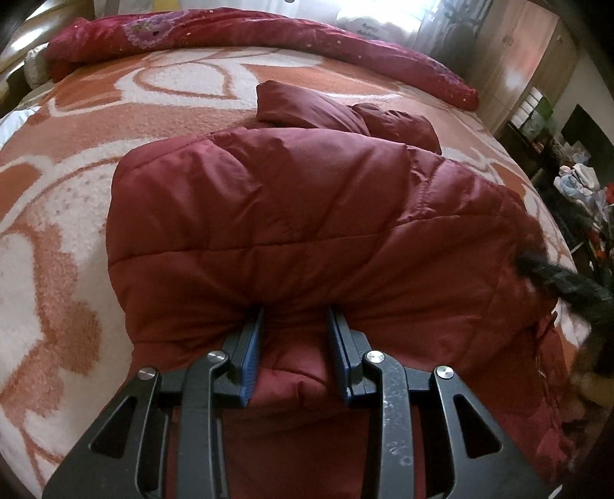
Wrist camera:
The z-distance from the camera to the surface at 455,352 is 0.096 m.
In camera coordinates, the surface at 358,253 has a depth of 0.101 m.
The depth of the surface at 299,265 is 0.100 m.
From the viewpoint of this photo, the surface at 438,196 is 0.105 m away.
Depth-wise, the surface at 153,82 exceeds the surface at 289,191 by 0.196 m.
